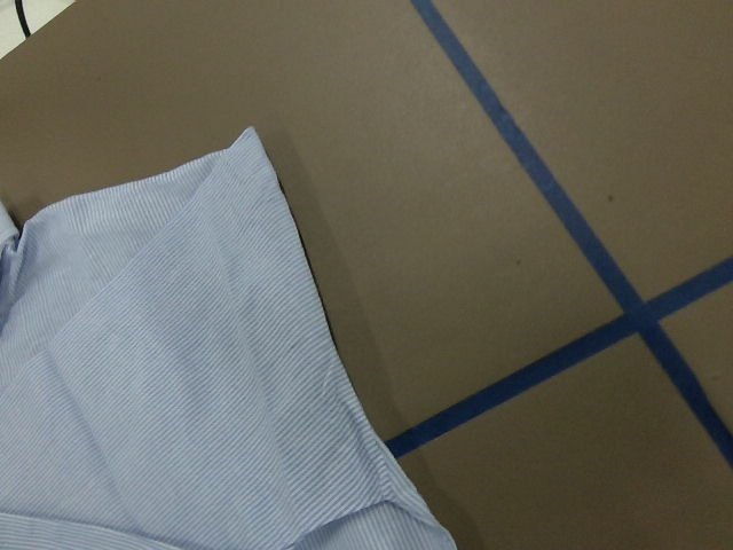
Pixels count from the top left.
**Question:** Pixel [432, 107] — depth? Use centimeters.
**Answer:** 30.4 cm

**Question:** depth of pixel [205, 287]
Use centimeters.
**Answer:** 31.8 cm

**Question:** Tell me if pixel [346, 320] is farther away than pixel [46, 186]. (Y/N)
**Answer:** N

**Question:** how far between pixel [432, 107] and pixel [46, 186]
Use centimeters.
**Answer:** 27.9 cm

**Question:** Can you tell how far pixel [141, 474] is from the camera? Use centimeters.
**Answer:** 30.3 cm

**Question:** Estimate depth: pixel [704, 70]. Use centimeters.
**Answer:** 26.4 cm

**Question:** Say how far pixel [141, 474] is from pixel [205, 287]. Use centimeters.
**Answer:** 11.3 cm

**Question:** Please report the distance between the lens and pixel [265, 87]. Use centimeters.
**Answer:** 34.0 cm

